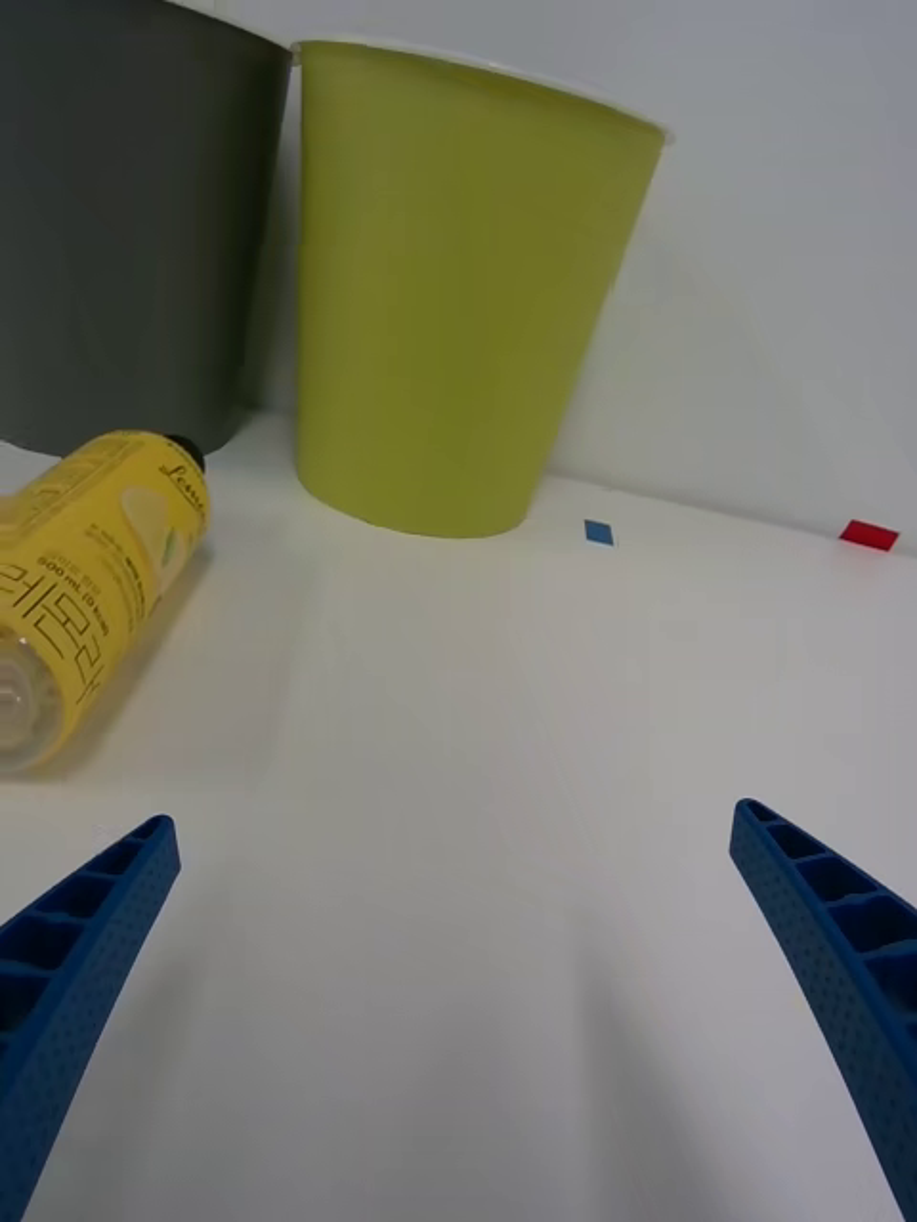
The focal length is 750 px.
- Which direction, right or left, would a robot push the light green bin near x=453, y=270 to get it to the bottle near x=85, y=558?
= left
- Which horizontal direction does the gray bin near x=134, y=180 take toward the light green bin near x=453, y=270 in this image, right or left?
= right
- does moving the gray bin near x=134, y=180 to the bottle near x=85, y=558 mean bringing it closer to the camera or farther from the camera?
= closer
- Toward the light green bin near x=453, y=270, does the bottle near x=85, y=558 need to move up or down in the image?
= up
